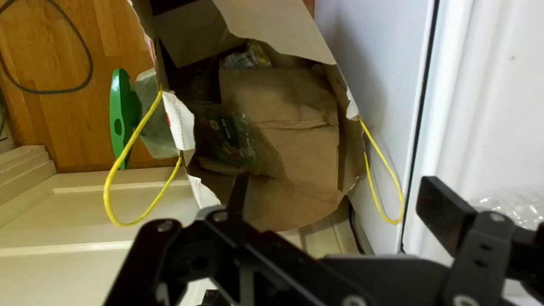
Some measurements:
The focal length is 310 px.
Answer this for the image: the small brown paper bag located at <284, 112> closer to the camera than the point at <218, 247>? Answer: No
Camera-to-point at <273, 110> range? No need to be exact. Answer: ~43 centimeters
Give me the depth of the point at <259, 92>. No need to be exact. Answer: ~42 centimeters
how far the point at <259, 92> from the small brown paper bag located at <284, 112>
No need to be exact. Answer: ~4 centimeters
